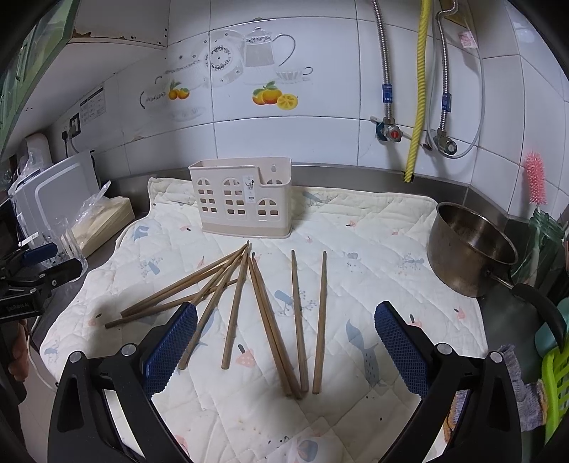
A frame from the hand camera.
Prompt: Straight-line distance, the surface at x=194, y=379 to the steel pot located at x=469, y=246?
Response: About 39.3 cm

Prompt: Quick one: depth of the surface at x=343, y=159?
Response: About 45.0 cm

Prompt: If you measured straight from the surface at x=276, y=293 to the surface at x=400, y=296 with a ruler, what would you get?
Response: About 18.1 cm

